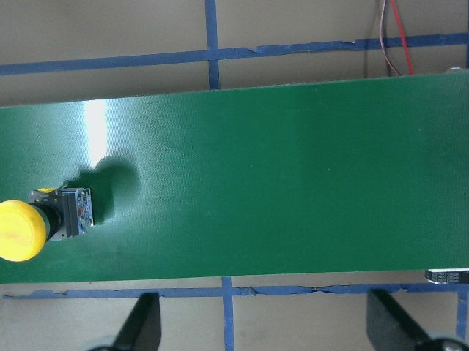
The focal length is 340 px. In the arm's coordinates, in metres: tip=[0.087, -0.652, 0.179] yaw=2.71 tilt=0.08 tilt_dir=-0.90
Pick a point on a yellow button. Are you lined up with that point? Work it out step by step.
Yellow button: pixel (37, 223)
Going straight down, the gripper lands at: (260, 236)
Error right in the picture ≈ -0.146 m
Error up in the picture ≈ 0.024 m
Picture right, in the arm's axes = (cos(yaw), sin(yaw)) = (cos(2.71), sin(2.71)) = (-0.908, 0.418)
Picture up, in the arm's axes = (-sin(yaw), cos(yaw)) = (-0.418, -0.908)
Move = error right * picture right + error up * picture up = -0.146 * (-0.908, 0.418) + 0.024 * (-0.418, -0.908) = (0.123, -0.083) m
Goal = tip + move = (0.087, -0.652) + (0.123, -0.083) = (0.210, -0.735) m
Distance to move = sqrt(0.123^2 + (-0.083)^2) = 0.148 m
Lined up (within 0.02 m)? 0.148 >= 0.02, so no
